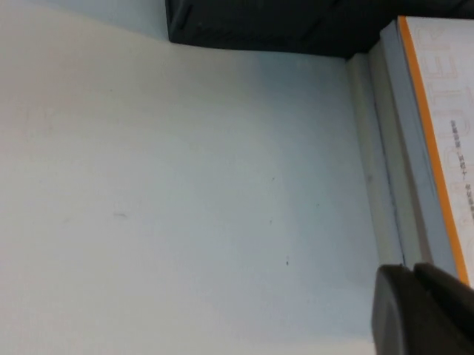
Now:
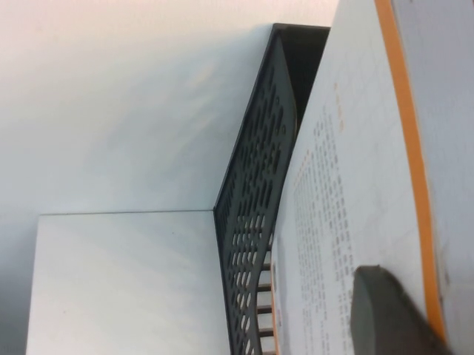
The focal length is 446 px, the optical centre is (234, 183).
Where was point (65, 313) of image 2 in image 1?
out of view
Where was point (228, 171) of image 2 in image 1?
out of view
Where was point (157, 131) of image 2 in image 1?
out of view
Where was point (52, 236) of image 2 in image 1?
out of view
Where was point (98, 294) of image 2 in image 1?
out of view
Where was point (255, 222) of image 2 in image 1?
out of view
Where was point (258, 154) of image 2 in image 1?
out of view
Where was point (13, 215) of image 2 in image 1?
out of view
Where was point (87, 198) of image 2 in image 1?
out of view
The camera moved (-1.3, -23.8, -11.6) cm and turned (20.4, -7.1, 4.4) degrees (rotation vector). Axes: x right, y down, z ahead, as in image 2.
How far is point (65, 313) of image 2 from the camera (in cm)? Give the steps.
Same point in image 1: out of view, so can't triangulate
Depth by eye ≈ 48.1 cm
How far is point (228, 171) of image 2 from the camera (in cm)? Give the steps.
Same point in image 1: out of view, so can't triangulate
Depth by eye ≈ 46.0 cm
